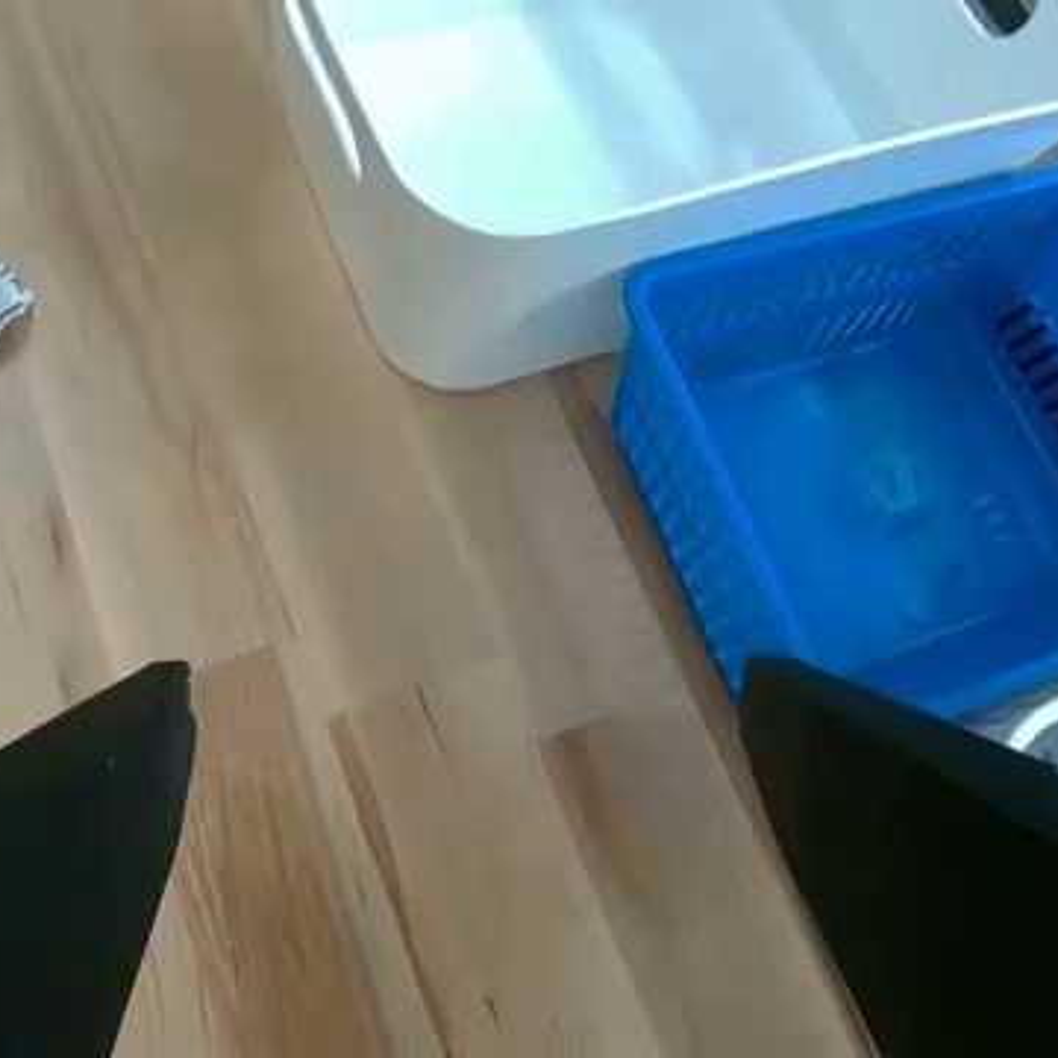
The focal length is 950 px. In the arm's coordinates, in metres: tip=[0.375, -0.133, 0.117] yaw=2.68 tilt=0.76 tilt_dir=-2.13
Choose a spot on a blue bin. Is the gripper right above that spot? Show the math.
Blue bin: pixel (936, 468)
Spot straight below the gripper: (391, 807)
Offset right in the image: about 0.155 m
Offset up in the image: about 0.095 m
Image right, in the arm's axes = (cos(yaw), sin(yaw)) = (cos(2.68), sin(2.68)) = (-0.895, 0.445)
Image up, in the arm's axes = (-sin(yaw), cos(yaw)) = (-0.445, -0.895)
Move = offset right * image right + offset up * image up = 0.155 * (-0.895, 0.445) + 0.095 * (-0.445, -0.895) = (-0.181, -0.016) m
Goal = tip + move = (0.375, -0.133) + (-0.181, -0.016) = (0.194, -0.149) m
Length of the move = sqrt((-0.181)^2 + (-0.016)^2) = 0.182 m
Lined up (within 0.02 m)? 0.182 >= 0.02, so no
